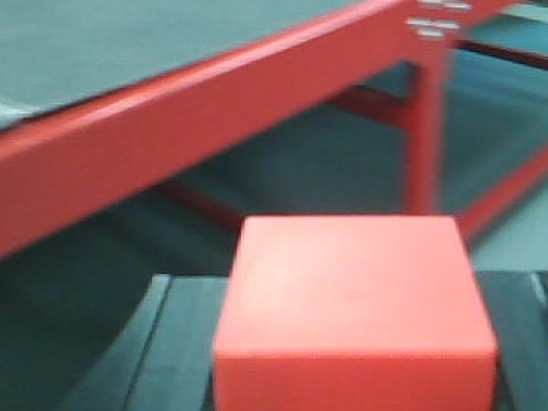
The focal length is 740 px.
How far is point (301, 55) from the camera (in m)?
0.870
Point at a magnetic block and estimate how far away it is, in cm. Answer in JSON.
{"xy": [356, 343], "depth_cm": 8.9}
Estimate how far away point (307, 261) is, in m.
0.105
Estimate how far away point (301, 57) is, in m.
0.873
